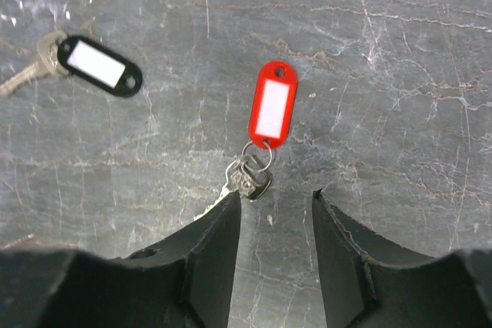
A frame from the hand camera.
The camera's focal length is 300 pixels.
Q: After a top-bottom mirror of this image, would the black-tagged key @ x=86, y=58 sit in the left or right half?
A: left
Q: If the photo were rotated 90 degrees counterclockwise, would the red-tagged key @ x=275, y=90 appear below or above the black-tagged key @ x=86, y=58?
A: above
